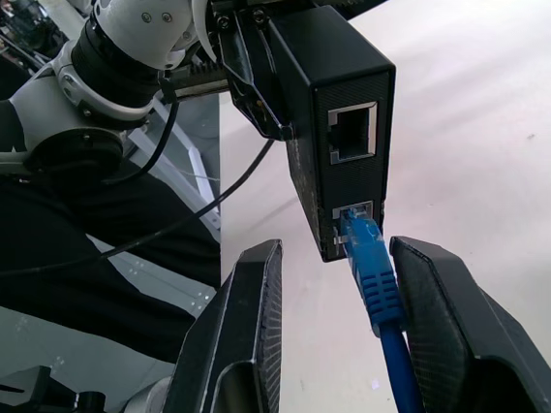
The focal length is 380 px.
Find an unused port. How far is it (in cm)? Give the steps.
Position in the image: (352, 136)
Opposite edges: (352, 106), (352, 159)
Size in pixels = 159 - 106 = 53 px
Physical size ≈ 1.4 cm
Distance from the camera = focal length × physical size / size in pixels = 380 × 1.4 / 53 = 10.0 cm
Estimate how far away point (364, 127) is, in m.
0.093
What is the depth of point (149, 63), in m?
0.220
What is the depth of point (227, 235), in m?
0.326
